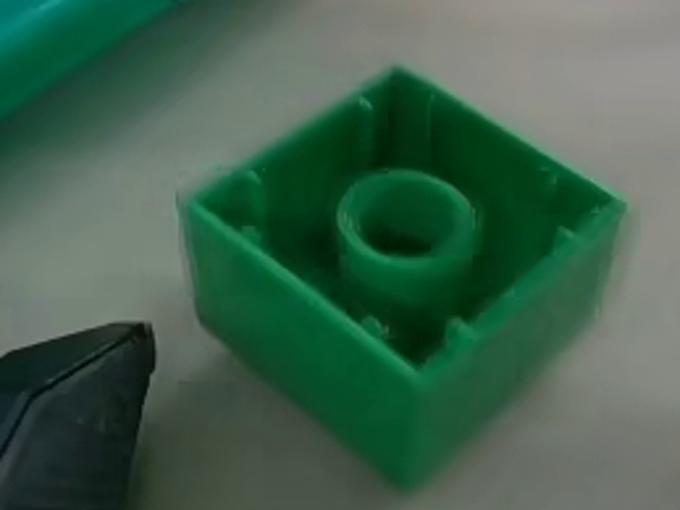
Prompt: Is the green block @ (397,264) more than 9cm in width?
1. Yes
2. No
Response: 2

